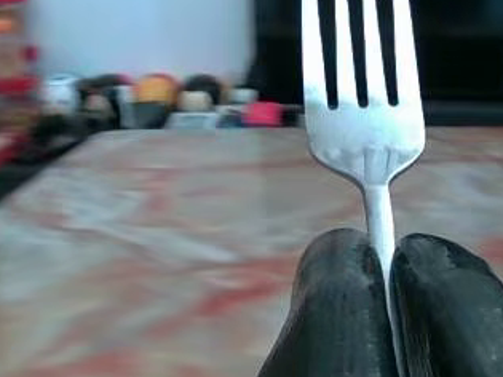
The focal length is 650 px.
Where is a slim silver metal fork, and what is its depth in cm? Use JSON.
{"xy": [369, 142], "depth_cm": 11.9}
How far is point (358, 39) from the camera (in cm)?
13.4
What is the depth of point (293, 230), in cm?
54.1
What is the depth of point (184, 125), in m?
0.987
